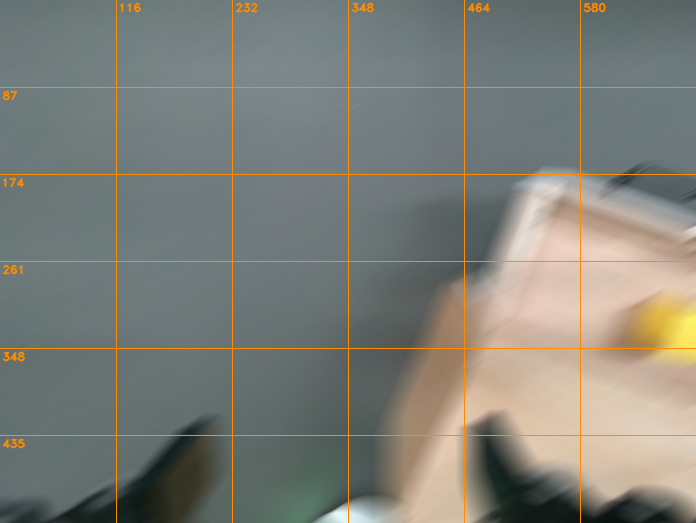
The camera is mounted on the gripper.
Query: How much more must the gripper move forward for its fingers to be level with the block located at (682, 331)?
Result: 28.2 cm.
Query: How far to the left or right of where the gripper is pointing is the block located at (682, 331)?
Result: That's 32.4 cm right.
